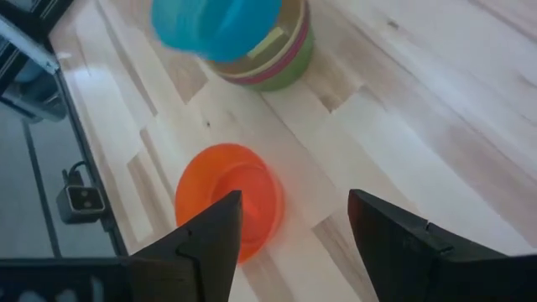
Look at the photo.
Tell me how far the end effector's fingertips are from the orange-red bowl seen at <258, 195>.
The straight-line distance between the gripper tips and the orange-red bowl seen at <258, 195> is 189 mm.
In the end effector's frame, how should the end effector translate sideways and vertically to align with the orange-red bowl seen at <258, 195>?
The sideways and vertical offset from the gripper's axis to the orange-red bowl seen at <258, 195> is 22 mm left and 91 mm down.
